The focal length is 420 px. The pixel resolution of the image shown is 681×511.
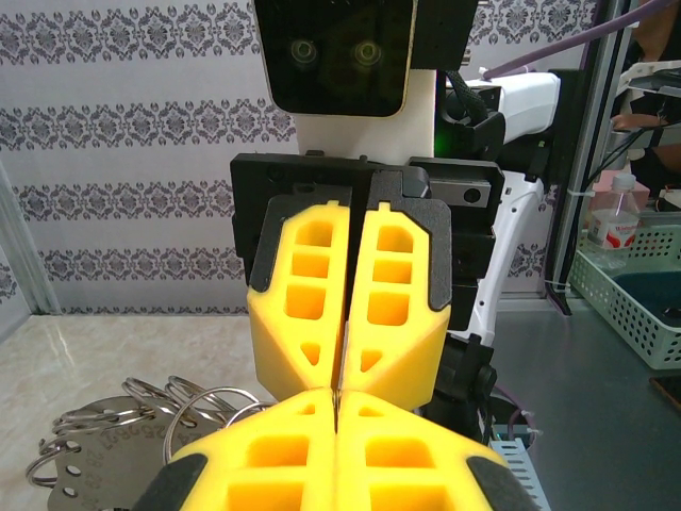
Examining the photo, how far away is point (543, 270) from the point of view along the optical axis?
77.4 cm

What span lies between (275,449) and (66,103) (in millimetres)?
811

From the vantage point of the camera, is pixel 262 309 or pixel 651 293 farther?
pixel 651 293

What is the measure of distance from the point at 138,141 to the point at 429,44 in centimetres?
71.3

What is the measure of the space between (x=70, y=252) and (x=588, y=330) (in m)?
0.97

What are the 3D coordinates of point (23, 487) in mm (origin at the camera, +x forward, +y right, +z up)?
(486, -363, -267)

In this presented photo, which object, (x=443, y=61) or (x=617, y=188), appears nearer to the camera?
(x=443, y=61)

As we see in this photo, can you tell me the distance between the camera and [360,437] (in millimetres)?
71

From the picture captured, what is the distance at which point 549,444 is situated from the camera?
50.8cm

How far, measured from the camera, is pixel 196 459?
0.06m

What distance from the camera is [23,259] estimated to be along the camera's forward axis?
0.81 metres

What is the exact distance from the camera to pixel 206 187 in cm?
74.8

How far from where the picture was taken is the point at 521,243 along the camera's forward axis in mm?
753

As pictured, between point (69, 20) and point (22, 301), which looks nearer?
point (69, 20)

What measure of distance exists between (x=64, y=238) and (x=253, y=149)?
43.0 centimetres

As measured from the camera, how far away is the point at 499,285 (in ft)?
1.50

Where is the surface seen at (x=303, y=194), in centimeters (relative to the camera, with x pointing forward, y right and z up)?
(13.7, -1.0, 2.1)
